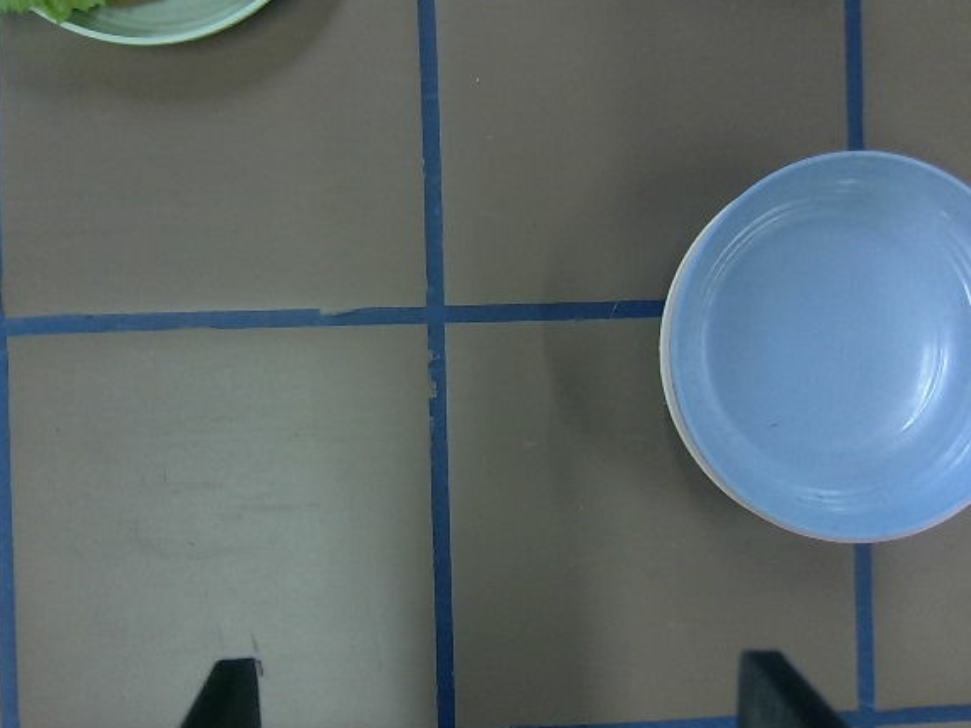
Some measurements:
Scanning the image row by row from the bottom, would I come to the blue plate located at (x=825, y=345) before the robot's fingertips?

No.

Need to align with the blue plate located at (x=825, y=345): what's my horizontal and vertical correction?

Right by 207 mm and up by 50 mm.

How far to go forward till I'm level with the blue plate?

293 mm.

